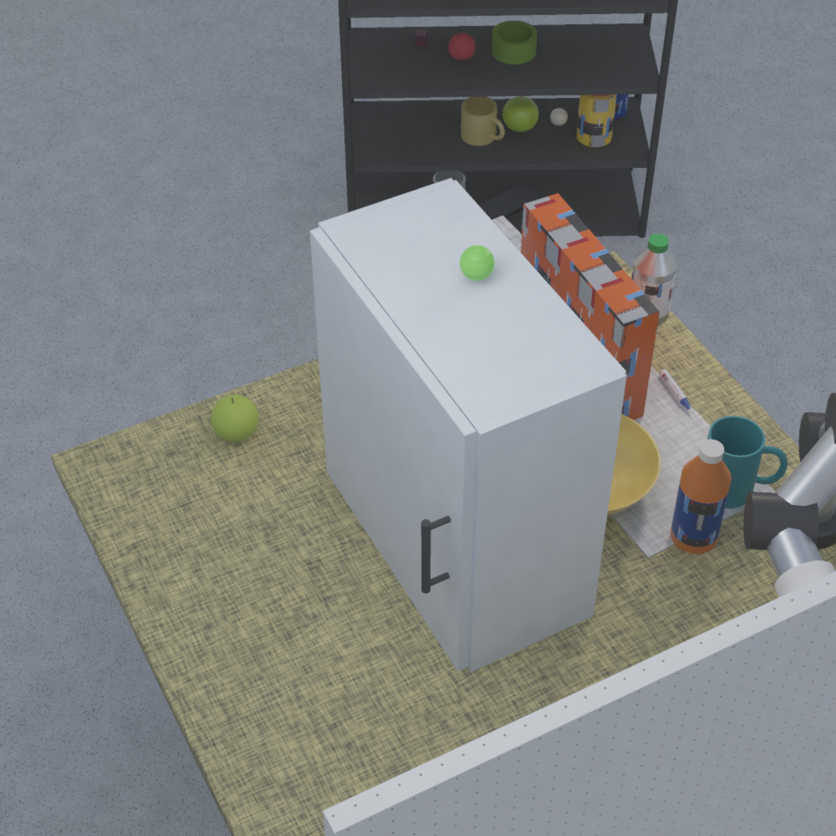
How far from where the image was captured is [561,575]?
1843 mm

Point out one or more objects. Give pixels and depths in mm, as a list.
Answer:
- ball [476, 262]: 1706 mm

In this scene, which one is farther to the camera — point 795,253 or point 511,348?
point 795,253

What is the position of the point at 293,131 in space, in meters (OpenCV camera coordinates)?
(-0.311, -0.718, 3.801)

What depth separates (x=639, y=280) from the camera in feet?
7.432

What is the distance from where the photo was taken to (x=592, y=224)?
352.4cm

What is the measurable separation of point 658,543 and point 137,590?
2.270 ft

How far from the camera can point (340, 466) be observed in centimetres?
204.1

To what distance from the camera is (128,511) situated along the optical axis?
2.071 m

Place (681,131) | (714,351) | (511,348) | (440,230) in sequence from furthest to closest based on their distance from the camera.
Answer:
(681,131), (714,351), (440,230), (511,348)

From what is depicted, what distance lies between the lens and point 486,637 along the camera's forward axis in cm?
185.3

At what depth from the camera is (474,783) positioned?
1151 mm

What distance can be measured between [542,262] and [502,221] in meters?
0.310

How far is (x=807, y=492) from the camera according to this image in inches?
69.08

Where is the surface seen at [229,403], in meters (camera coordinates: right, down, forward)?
(-0.264, -0.021, 2.124)

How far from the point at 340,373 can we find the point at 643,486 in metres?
0.463

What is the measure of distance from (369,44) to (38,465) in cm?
116.4

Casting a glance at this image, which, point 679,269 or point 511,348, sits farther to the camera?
point 679,269
